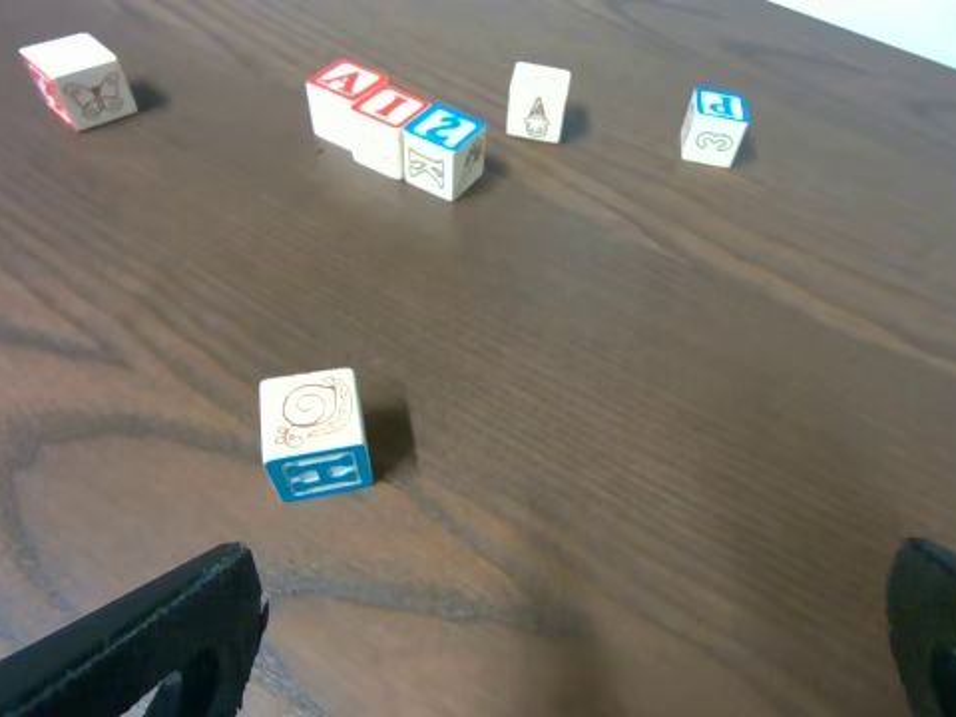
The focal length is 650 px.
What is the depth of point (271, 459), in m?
0.194
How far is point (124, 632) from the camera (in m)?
0.068
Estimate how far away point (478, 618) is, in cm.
20.3
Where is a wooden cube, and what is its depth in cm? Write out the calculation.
Position in the image: (72, 62)
Edges: (42, 94), (118, 65)
Apparent size = √((118 − 42)² + (94 − 65)²) = 81 px
True size ≈ 3.6 cm
Distance = focal length × true size / apparent size = 650 × 3.6 / 81 = 28.9 cm
